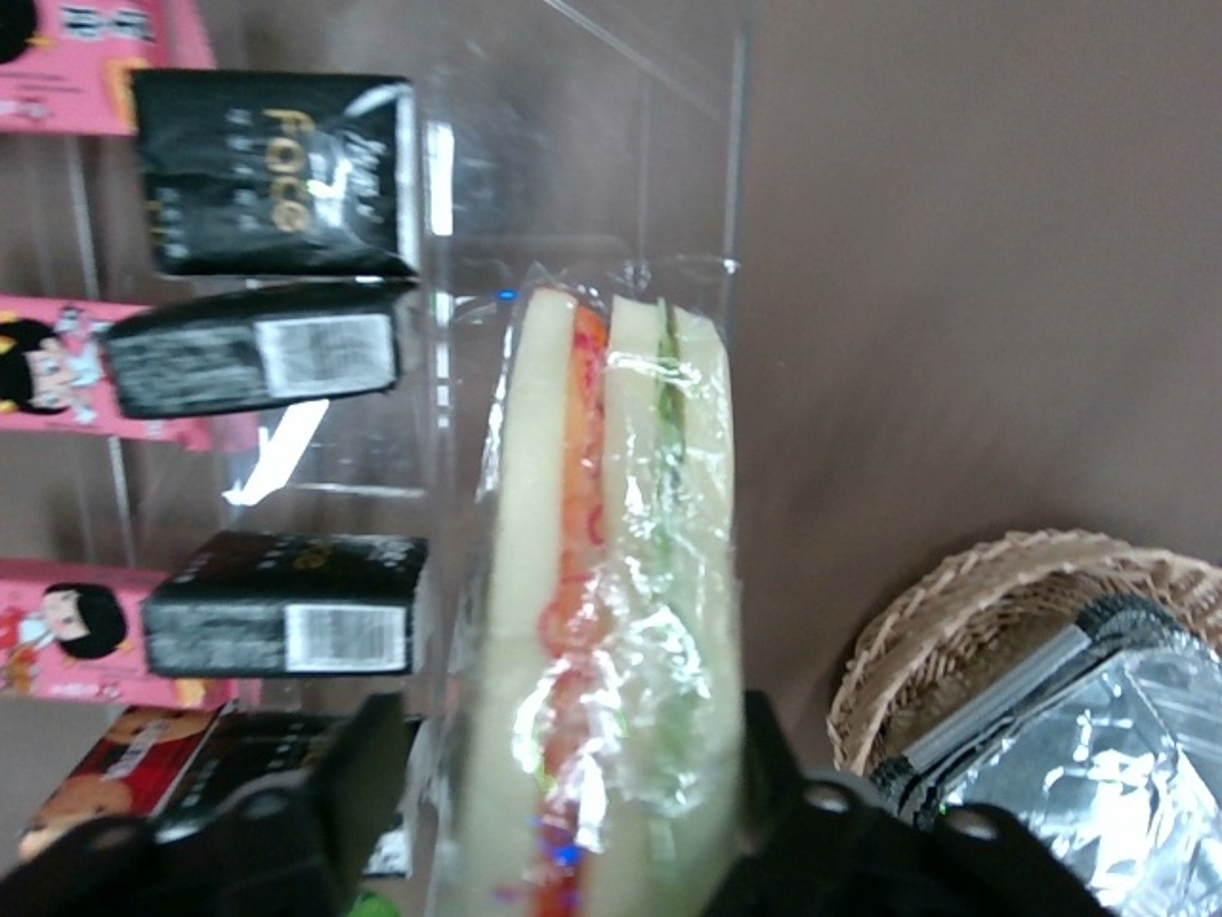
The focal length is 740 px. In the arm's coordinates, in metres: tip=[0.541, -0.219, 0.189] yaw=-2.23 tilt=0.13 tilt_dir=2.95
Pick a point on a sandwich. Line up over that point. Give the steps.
Sandwich: at (608, 629)
Spot straight below the gripper: (573, 712)
Offset right in the image ≈ 0.007 m
Offset up in the image ≈ 0.028 m
Image right, in the arm's axes = (cos(yaw), sin(yaw)) = (cos(-2.23), sin(-2.23)) = (-0.612, -0.790)
Image up, in the arm's axes = (-sin(yaw), cos(yaw)) = (0.790, -0.612)
Move = offset right × image right + offset up × image up = 0.007 × (-0.612, -0.790) + 0.028 × (0.790, -0.612) = (0.018, -0.023) m
Goal = tip + move = (0.541, -0.219) + (0.018, -0.023) = (0.559, -0.242) m
Length of the move = √(0.018² + (-0.023)²) = 0.029 m
Lined up already (within 0.02 m)? 0.029 ≥ 0.02, so no
